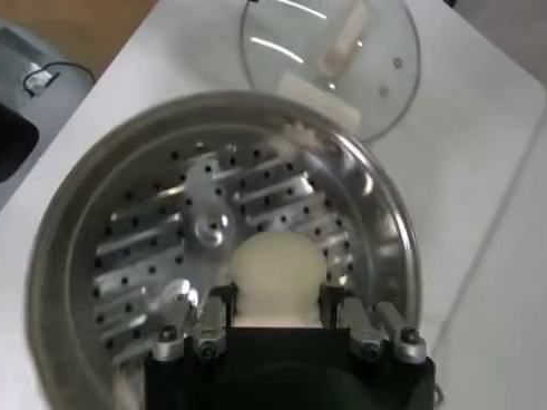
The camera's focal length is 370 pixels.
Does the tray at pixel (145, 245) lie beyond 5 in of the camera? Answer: Yes
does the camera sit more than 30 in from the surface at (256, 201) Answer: No
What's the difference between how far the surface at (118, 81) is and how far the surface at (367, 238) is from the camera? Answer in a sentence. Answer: Measured from the camera, the surface at (118, 81) sits behind the surface at (367, 238) by 4.2 in.
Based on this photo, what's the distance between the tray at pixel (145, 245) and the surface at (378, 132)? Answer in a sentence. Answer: A straight line from the tray at pixel (145, 245) to the surface at (378, 132) would be 14.9 in long.
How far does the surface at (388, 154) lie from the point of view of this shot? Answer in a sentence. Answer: Measured from the camera, the surface at (388, 154) is 21.6 in away.
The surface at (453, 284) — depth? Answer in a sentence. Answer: From the viewpoint of this photo, the surface at (453, 284) is 22.1 in away.
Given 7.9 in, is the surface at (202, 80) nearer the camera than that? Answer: No
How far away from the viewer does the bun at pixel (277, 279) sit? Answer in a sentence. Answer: Measured from the camera, the bun at pixel (277, 279) is 8.8 in away.
